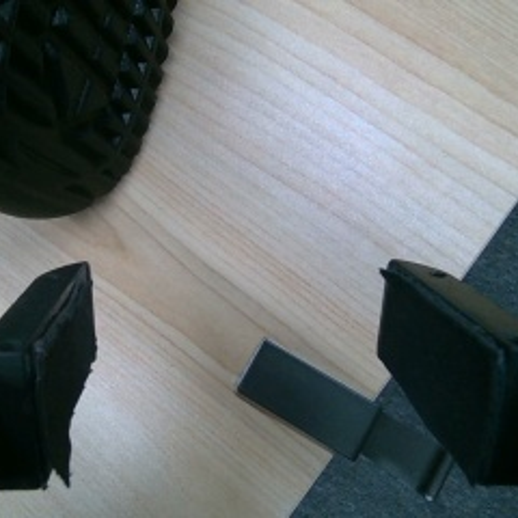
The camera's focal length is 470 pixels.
1. To grasp the metal bracket, what opening width is needed?
a) 2 centimeters
b) 1 centimeter
c) 4 centimeters
a) 2 centimeters
2. I'm wondering how far the metal bracket at (283, 383) is from the black shoe at (3, 85).
a) 8 centimeters
b) 12 centimeters
b) 12 centimeters
3. what depth is the black shoe at
a) 11 centimeters
b) 83 centimeters
c) 21 centimeters
d) 42 centimeters
a) 11 centimeters
